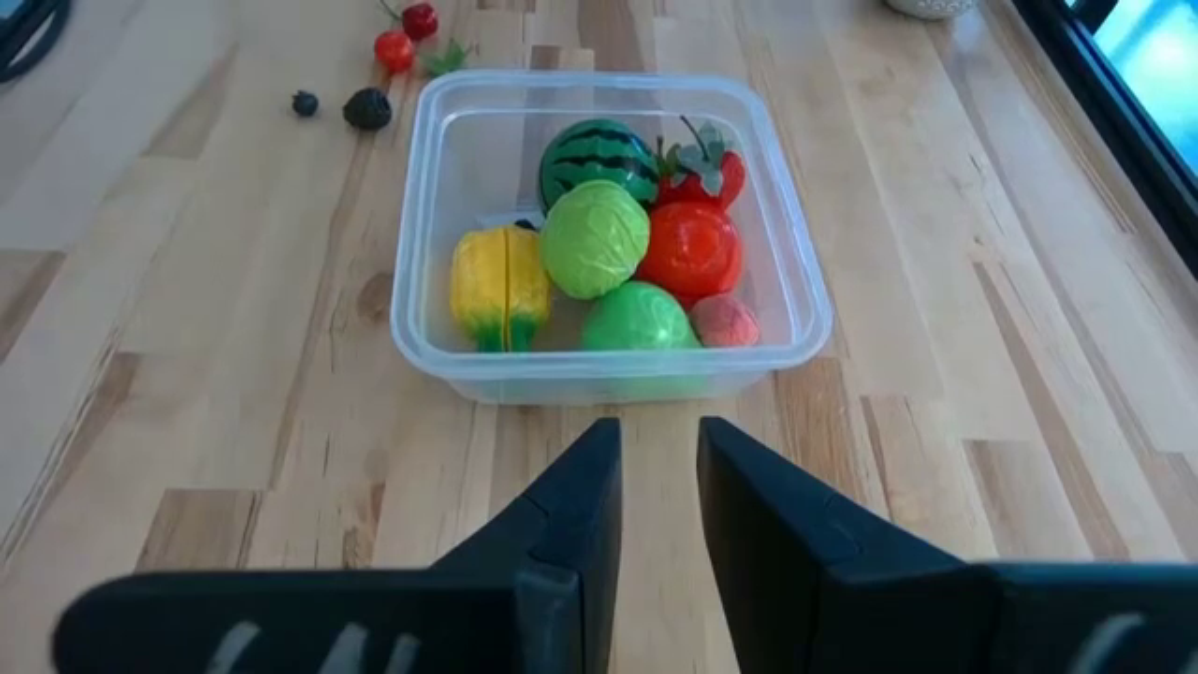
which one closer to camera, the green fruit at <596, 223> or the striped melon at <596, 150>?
the green fruit

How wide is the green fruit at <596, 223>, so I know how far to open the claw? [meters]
0.049 m

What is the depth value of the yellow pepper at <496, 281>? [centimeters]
26.8 cm

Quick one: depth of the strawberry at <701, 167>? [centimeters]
30.4 cm

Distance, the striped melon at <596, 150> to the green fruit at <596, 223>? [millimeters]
58 mm

